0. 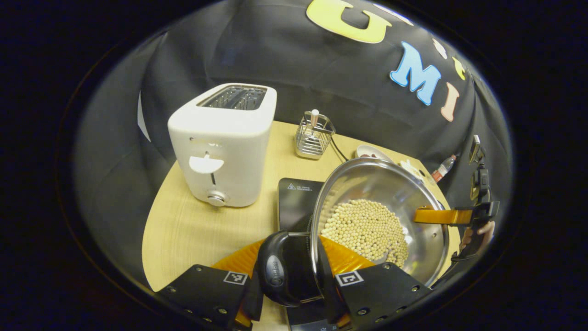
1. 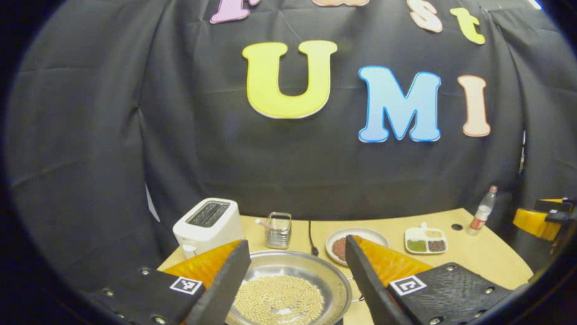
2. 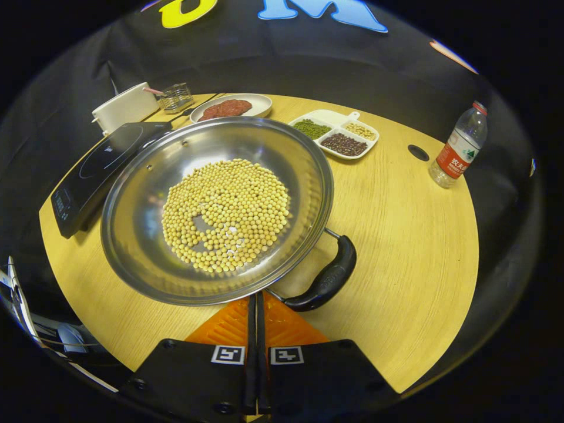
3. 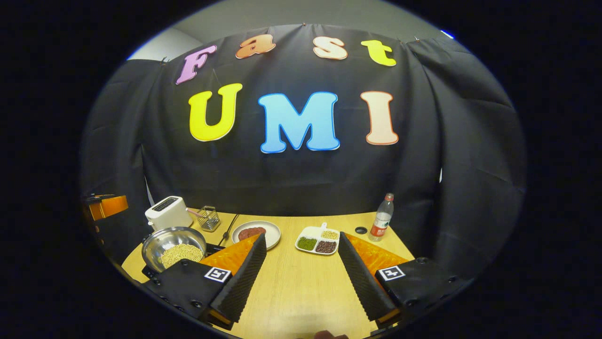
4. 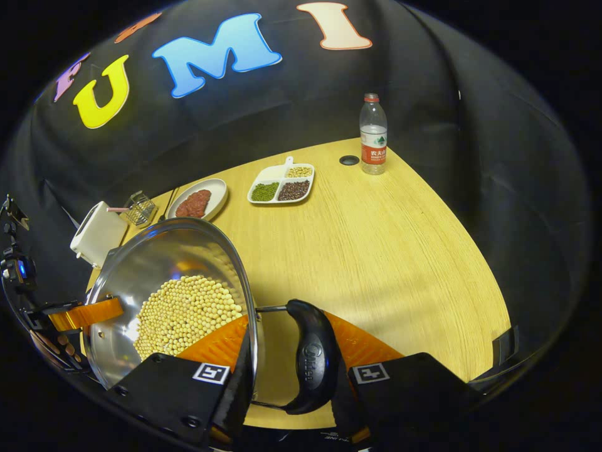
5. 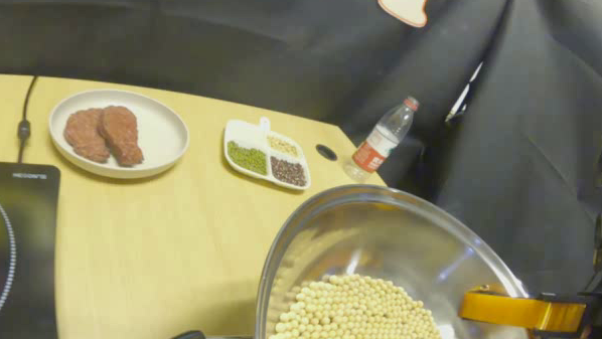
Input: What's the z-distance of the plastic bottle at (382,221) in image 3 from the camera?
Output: about 452 millimetres
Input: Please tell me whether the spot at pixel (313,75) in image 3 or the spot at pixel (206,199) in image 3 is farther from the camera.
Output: the spot at pixel (206,199) in image 3
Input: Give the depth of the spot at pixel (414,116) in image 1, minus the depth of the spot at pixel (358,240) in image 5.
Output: 400 millimetres
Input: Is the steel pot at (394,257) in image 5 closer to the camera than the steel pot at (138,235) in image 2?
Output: no
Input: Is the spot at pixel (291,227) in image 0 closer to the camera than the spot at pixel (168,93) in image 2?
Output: yes
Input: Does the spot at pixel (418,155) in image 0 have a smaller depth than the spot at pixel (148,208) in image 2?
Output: no
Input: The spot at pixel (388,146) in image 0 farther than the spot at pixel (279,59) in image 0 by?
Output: about 360 millimetres
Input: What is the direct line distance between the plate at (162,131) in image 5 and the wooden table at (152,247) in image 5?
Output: about 265 millimetres
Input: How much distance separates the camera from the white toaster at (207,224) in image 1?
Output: about 500 millimetres
